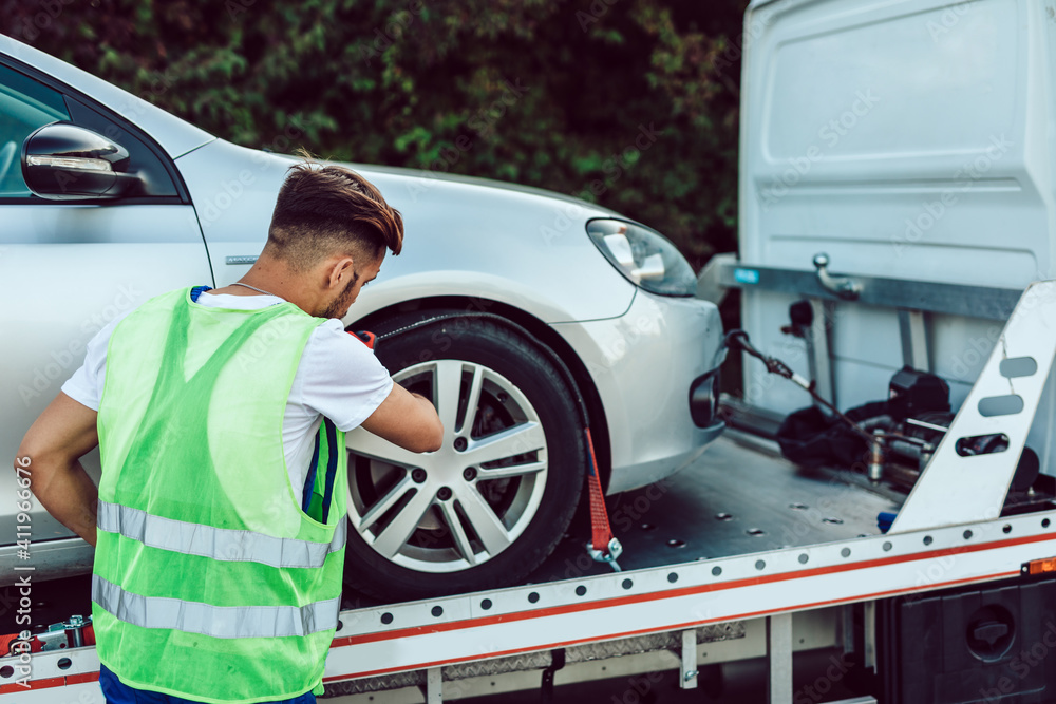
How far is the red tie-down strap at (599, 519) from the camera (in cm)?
215.8
